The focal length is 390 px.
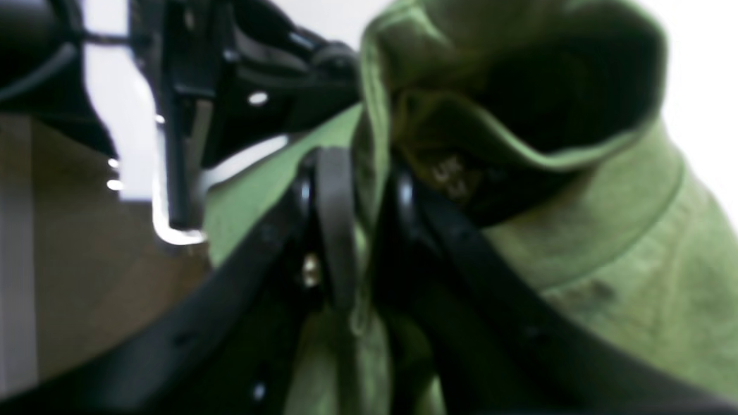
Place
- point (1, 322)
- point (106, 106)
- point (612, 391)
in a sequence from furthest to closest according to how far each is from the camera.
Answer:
point (1, 322) → point (106, 106) → point (612, 391)

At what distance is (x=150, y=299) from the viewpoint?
3.485 feet

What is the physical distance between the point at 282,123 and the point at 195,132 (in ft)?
0.118

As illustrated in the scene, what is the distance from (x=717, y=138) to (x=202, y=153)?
201 millimetres

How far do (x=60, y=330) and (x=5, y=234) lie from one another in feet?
1.160

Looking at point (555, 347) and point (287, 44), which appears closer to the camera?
point (555, 347)

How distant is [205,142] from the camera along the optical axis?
0.489 ft

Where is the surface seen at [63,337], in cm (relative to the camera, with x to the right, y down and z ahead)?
(-88.3, 37.5, 110.3)

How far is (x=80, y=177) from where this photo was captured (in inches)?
48.18

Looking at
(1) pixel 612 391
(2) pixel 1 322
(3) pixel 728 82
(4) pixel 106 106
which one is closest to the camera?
(1) pixel 612 391

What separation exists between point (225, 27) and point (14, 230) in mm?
1492

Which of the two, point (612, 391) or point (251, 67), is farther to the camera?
point (251, 67)

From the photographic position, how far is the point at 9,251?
1154mm

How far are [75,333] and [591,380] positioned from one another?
1402mm

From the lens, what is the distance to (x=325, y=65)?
164 mm

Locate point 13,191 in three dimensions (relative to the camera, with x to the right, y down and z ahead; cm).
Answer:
(-113.2, -4.9, 121.2)

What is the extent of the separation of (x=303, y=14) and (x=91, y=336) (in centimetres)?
124.0

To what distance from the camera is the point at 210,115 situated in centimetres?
14.0

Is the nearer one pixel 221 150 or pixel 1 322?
pixel 221 150

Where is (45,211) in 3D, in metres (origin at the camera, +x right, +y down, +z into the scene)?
(-1.038, 0.014, 1.224)

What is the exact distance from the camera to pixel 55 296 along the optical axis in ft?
3.738

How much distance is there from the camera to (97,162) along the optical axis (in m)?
1.221

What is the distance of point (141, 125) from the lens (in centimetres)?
11.0
